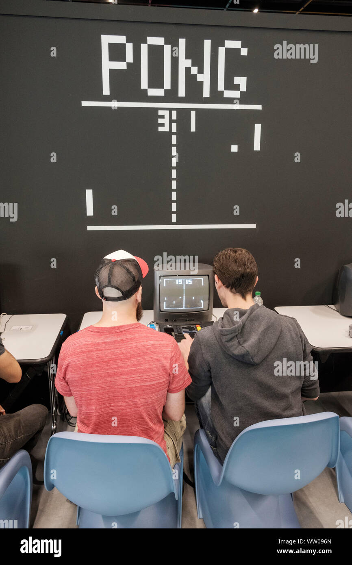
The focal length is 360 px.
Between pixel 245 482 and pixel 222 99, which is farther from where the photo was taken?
pixel 222 99

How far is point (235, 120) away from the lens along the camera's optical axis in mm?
2525

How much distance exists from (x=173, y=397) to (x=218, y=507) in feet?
1.79

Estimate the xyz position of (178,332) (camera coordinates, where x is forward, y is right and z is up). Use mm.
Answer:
(2154, 16, -304)

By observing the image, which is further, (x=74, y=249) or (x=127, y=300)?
(x=74, y=249)

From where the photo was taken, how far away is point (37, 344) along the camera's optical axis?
2070 mm

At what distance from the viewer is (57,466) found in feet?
3.74

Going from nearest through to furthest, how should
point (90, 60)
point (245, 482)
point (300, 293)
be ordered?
point (245, 482), point (90, 60), point (300, 293)

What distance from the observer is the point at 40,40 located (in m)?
2.29

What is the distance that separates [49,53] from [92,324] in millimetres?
1789

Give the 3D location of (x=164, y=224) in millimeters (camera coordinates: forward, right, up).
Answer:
(2627, -89, 428)

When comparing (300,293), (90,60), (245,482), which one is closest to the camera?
(245,482)

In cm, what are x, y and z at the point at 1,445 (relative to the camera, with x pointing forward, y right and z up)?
(153, -75, -70)

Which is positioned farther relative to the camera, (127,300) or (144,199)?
(144,199)

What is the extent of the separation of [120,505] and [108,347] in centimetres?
52

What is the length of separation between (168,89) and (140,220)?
913 millimetres

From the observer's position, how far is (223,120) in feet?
8.26

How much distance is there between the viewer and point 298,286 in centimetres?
282

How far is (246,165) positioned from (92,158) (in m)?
1.10

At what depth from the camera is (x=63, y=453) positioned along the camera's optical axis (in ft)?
3.61

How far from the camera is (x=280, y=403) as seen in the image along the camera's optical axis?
1353mm

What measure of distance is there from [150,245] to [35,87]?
128 cm

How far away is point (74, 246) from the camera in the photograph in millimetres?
2582
